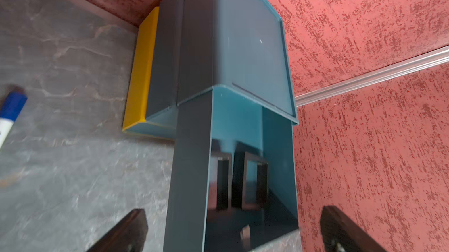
Is the blue cap sitting left or right of the fingertips?
left

In gripper-forward terms, how far away is the blue cap from the tips in inches? Number only.
5.5

